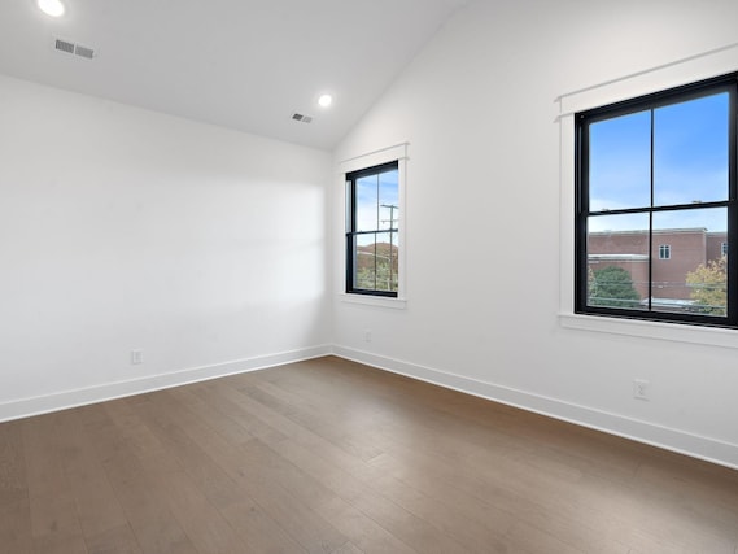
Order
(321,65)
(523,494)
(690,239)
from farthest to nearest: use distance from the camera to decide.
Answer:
(321,65), (690,239), (523,494)

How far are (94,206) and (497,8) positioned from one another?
3.90m

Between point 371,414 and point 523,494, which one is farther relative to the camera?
point 371,414

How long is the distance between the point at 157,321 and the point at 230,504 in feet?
7.69

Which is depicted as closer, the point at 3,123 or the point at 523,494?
the point at 523,494

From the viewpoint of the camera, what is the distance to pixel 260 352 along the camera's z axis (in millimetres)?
4593

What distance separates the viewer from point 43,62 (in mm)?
3023

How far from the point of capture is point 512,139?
3412mm

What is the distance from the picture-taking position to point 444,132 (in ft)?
12.9

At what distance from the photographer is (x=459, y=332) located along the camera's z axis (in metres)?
3.83

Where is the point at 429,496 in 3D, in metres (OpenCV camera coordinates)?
(0.32, 1.16, 2.15)

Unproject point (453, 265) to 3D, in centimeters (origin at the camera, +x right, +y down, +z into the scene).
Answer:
(80, -11, 387)

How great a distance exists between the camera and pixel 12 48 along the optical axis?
286 cm

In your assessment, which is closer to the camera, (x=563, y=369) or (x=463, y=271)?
(x=563, y=369)

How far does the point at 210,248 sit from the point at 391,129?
235 centimetres

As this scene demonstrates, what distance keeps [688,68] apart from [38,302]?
16.3 feet

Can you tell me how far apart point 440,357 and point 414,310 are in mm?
549

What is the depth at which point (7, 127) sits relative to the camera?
304 cm

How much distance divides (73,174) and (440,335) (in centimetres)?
359

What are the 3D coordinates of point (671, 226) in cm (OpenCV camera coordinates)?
(200, -33, 276)

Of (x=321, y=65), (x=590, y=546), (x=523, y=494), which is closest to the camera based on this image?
(x=590, y=546)

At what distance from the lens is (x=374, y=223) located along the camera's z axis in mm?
4867

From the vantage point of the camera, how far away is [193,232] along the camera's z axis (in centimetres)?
406
